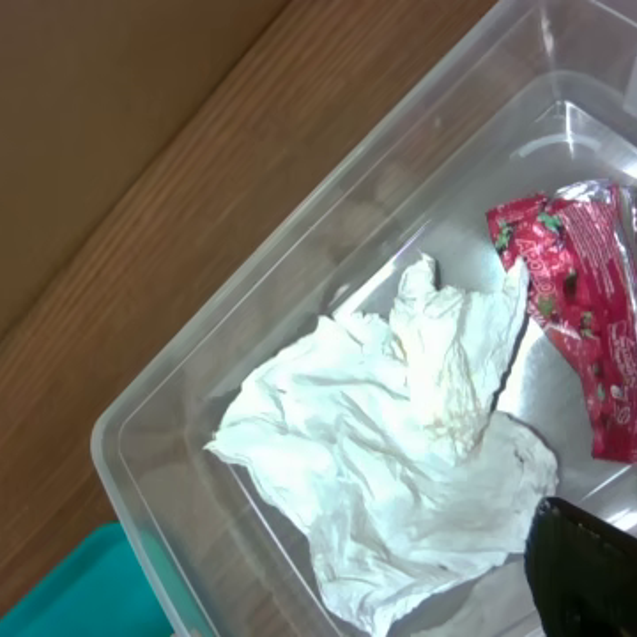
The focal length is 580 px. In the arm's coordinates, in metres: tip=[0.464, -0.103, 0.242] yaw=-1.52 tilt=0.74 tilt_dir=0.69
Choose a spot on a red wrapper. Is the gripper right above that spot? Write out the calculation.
Red wrapper: pixel (560, 230)
Spot straight below the gripper: (460, 442)
Error right in the image ≈ 0.049 m
Error up in the image ≈ 0.104 m
Image right, in the arm's axes = (cos(yaw), sin(yaw)) = (cos(-1.52), sin(-1.52)) = (0.051, -0.999)
Image up, in the arm's axes = (-sin(yaw), cos(yaw)) = (0.999, 0.051)
Move = error right × image right + error up × image up = 0.049 × (0.051, -0.999) + 0.104 × (0.999, 0.051) = (0.106, -0.044) m
Target = tip + move = (0.464, -0.103) + (0.106, -0.044) = (0.570, -0.147) m
Distance to move = √(0.106² + (-0.044)²) = 0.115 m
Lined up (within 0.02 m)? 0.115 ≥ 0.02, so no
